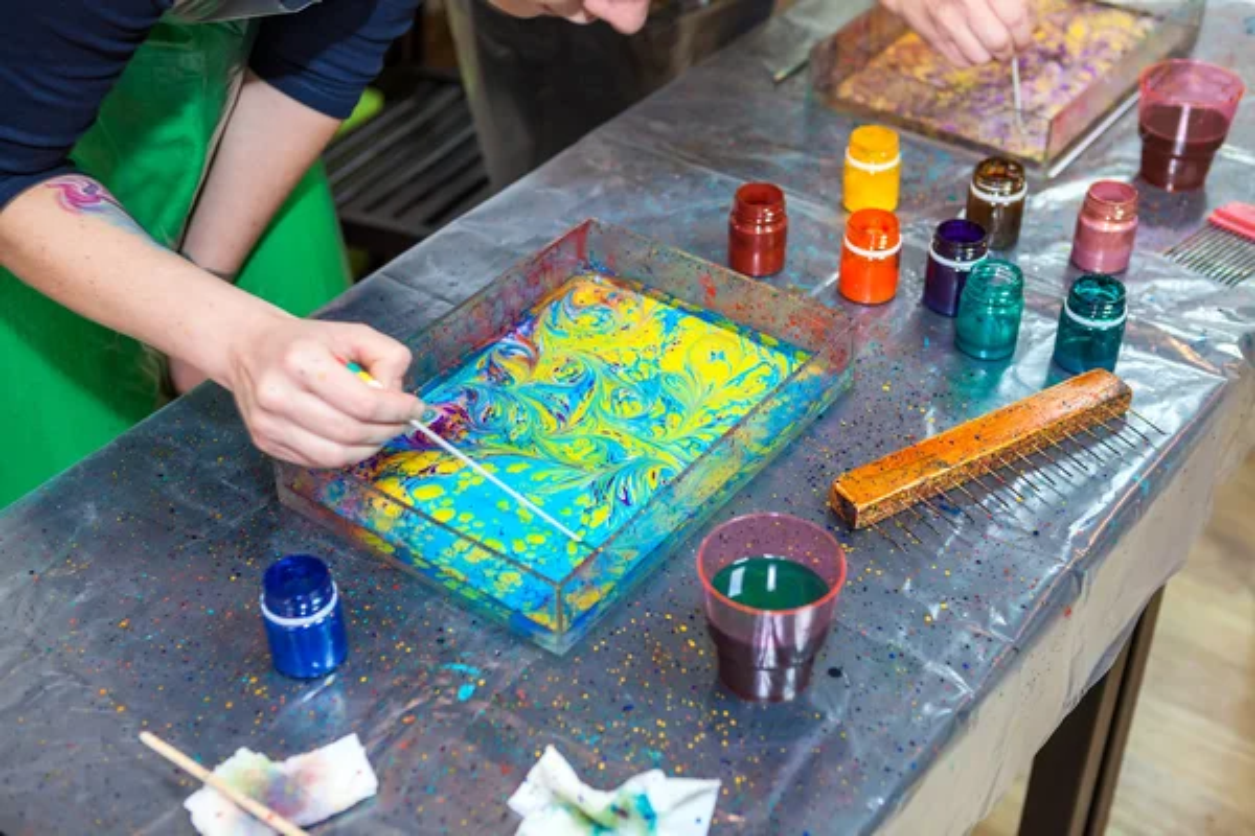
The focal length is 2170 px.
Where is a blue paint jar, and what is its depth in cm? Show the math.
Location: (304, 617)
Endpoints: (291, 554), (312, 678)
Size in the image = √((312 - 291)² + (678 - 554)²) = 126 px
Actual size ≈ 6.6 cm
Distance from the camera = focal length × actual size / size in the image = 2170 × 6.6 / 126 = 113.7 cm
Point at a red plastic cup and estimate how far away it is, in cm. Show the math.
Location: (760, 630)
Endpoints: (764, 701), (774, 515)
Size in the image = √((774 - 764)² + (701 - 515)²) = 186 px
Actual size ≈ 9.6 cm
Distance from the camera = focal length × actual size / size in the image = 2170 × 9.6 / 186 = 112.0 cm
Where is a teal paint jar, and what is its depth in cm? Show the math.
Location: (990, 310)
Endpoints: (979, 358), (1002, 260)
Size in the image = √((1002 - 979)² + (358 - 260)²) = 101 px
Actual size ≈ 6.2 cm
Distance from the camera = focal length × actual size / size in the image = 2170 × 6.2 / 101 = 133.2 cm
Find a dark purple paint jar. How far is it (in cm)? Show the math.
Location: (952, 264)
Endpoints: (936, 310), (967, 222)
Size in the image = √((967 - 936)² + (310 - 222)²) = 93 px
Actual size ≈ 5.9 cm
Distance from the camera = focal length × actual size / size in the image = 2170 × 5.9 / 93 = 137.7 cm
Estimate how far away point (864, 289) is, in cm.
139.9
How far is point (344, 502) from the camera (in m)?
1.220
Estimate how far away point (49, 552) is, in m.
1.229
